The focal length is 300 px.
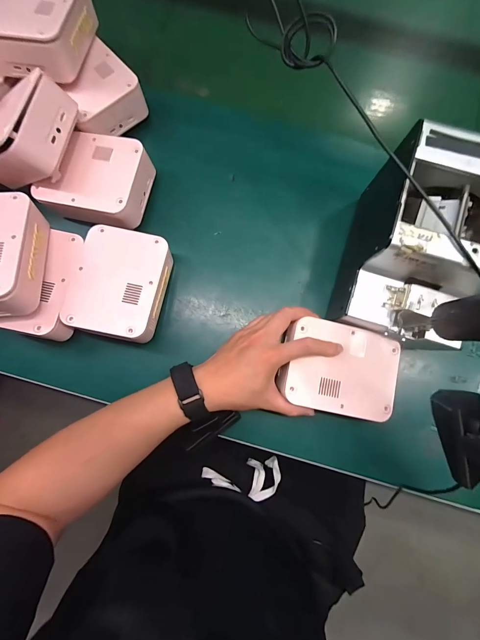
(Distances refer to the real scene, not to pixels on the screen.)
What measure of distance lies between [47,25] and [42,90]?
0.075 metres

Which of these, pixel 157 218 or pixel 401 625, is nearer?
pixel 157 218

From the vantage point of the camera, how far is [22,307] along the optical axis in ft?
1.005

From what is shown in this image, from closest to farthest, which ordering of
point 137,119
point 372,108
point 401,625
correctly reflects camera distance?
1. point 137,119
2. point 372,108
3. point 401,625

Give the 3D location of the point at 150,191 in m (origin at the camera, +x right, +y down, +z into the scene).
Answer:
(-0.120, -0.172, 0.397)

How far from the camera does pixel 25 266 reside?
30.0 cm

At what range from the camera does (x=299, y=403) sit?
322mm

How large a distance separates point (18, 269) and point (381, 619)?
1.474 meters

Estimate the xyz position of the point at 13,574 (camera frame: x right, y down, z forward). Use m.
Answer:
(-0.165, 0.186, 0.217)

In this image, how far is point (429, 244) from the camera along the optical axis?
0.253 meters

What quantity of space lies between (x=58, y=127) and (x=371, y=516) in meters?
1.439

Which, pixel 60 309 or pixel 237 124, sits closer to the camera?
pixel 60 309

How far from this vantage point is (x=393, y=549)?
1.079 metres

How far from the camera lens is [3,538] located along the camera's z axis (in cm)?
23.3

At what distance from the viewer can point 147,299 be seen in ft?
1.123

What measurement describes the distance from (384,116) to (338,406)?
1.636 ft

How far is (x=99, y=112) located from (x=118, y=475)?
0.425 metres

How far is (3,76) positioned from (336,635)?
5.392ft

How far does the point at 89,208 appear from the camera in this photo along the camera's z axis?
0.354 meters

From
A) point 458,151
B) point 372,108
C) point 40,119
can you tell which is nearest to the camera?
point 458,151

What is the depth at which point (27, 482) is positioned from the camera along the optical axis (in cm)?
28.0

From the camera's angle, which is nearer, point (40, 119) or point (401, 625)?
point (40, 119)

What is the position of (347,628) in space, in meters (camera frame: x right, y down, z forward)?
(0.369, 1.064, 1.025)
